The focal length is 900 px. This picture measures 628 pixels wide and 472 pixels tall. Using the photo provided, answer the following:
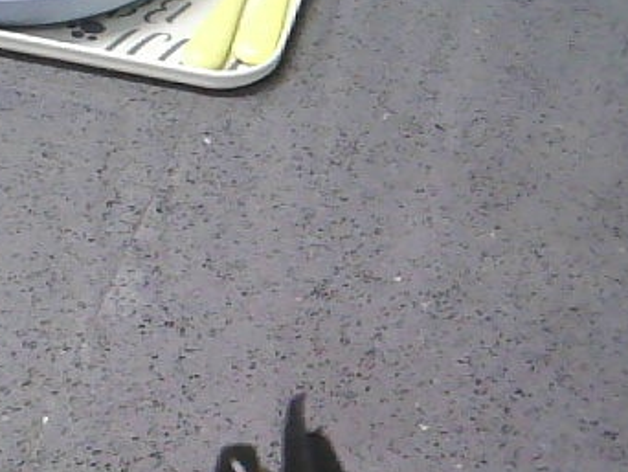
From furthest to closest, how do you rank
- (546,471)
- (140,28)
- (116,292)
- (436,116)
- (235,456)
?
(140,28) > (436,116) > (116,292) > (546,471) > (235,456)

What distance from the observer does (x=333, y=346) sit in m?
0.349

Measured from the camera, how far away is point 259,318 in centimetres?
35.5

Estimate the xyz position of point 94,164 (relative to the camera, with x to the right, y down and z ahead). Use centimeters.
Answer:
(-10.2, -3.3, 41.5)

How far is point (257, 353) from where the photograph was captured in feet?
1.123

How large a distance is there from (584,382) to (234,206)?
163mm

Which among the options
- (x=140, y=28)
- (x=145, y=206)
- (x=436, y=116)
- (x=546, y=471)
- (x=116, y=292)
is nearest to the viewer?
(x=546, y=471)

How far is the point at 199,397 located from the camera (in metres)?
0.325

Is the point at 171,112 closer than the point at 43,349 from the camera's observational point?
No

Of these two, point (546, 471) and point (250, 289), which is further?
point (250, 289)

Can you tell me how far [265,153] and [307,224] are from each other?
5.2 cm

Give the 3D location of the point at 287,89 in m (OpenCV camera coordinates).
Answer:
(-0.014, -0.076, 0.472)

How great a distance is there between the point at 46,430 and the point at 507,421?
165 mm

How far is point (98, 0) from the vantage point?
1.582 ft

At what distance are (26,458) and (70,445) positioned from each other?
0.015m

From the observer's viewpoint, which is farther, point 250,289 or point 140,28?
point 140,28

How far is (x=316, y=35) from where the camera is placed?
0.513 meters

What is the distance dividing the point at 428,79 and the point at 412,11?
2.74 inches

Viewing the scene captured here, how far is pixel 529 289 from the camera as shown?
0.382 m

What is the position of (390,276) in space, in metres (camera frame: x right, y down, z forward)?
(0.032, 0.017, 0.379)

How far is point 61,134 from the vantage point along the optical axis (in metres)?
0.429

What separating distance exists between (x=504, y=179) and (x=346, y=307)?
0.118 m

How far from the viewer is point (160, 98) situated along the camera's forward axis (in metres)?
0.457
